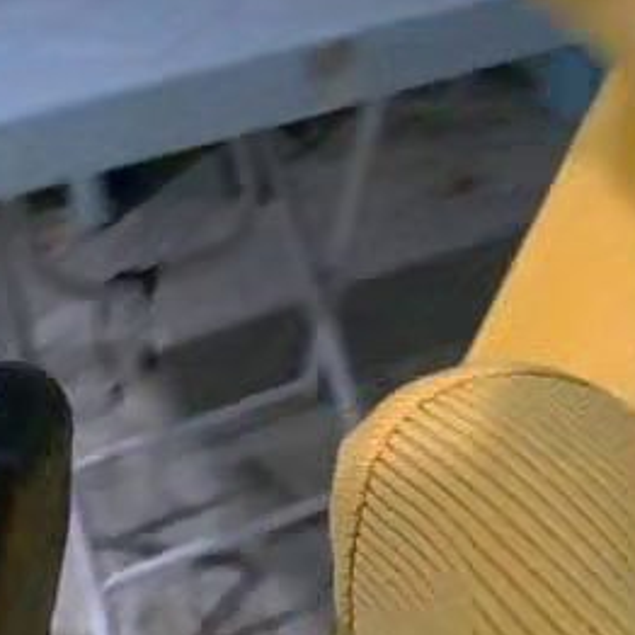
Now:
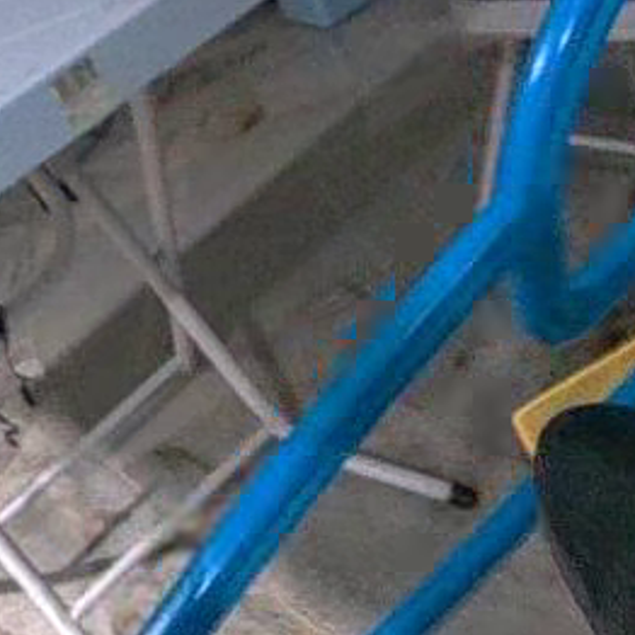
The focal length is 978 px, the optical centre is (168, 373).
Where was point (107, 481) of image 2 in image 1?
[189, 471]
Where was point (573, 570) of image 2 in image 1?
on the gripper
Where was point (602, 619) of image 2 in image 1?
on the gripper
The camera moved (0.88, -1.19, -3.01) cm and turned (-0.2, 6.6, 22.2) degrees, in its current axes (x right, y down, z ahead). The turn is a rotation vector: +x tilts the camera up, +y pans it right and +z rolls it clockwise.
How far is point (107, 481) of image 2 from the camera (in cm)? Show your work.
In image 1: (189, 471)
Lens distortion: small
Without the rotation = (189, 471) rotated by (0.2, -6.6, -22.2) degrees = (114, 474)
Parallax in x = 114 - 107 = 7 px, too small to triangulate
Depth by eye ≈ 131.9 cm
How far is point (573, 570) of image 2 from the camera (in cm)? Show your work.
In image 1: it moves with the camera, so can't triangulate
Depth by eye ≈ 9.8 cm
